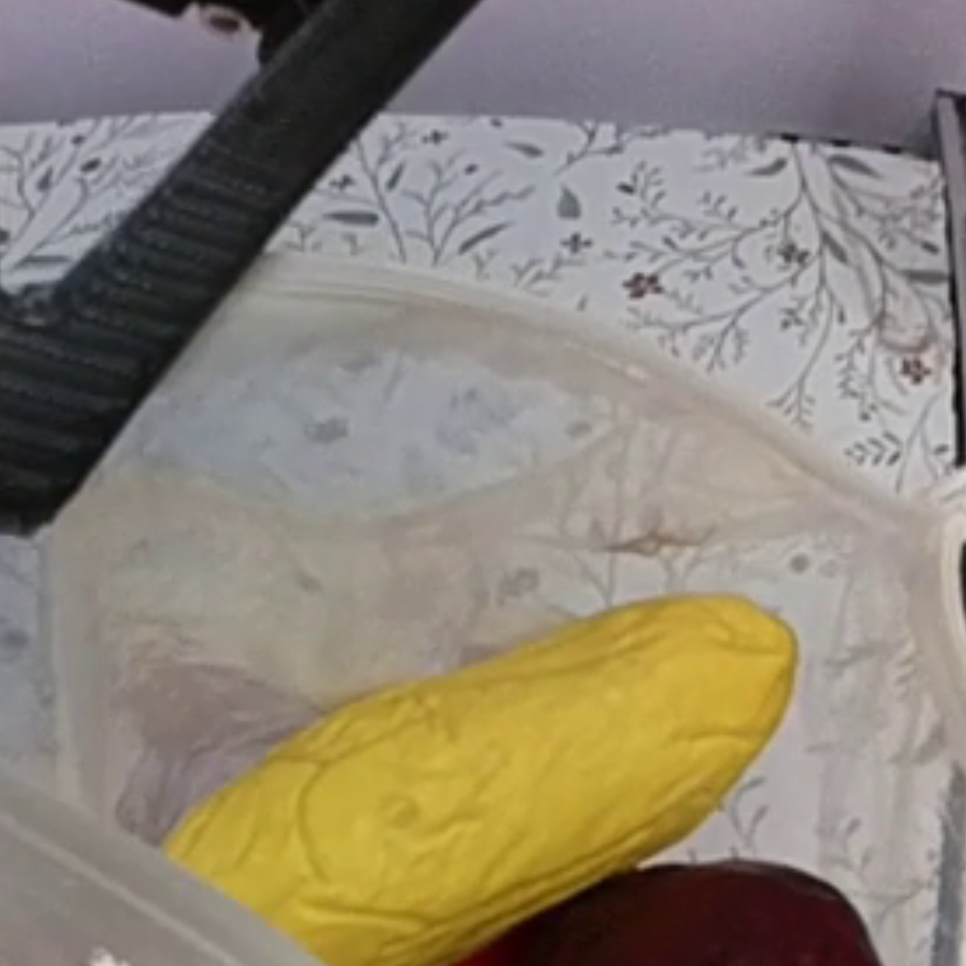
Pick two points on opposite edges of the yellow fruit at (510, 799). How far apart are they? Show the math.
Actual size ≈ 3.9 cm
Opposite edges: (444, 676), (563, 898)
Apparent size = sqrt((563 - 444)^2 + (898 - 676)^2) = 252 px
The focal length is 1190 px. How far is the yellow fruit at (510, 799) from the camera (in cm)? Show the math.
Distance from the camera = focal length * actual size / apparent size = 1190 * 3.9 / 252 = 18.4 cm
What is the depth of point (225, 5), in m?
0.106
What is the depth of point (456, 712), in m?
0.182
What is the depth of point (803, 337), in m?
0.484
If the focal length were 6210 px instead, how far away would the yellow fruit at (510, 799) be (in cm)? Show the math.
Distance from the camera = focal length * actual size / apparent size = 6210 * 3.9 / 252 = 96.1 cm
